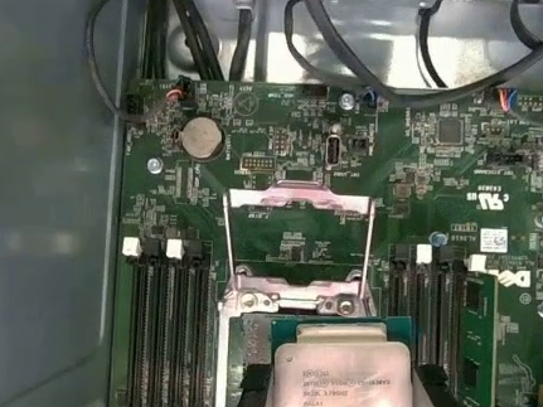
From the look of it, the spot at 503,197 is 23.6 cm from the camera.
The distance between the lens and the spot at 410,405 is 15.1 cm.
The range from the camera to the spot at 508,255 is 23.4 cm.
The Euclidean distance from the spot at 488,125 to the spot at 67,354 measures 21.8 cm.
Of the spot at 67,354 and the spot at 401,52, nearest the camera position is the spot at 67,354.
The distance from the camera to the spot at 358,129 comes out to 24.5 cm.
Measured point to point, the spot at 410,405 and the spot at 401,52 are 18.0 cm apart.
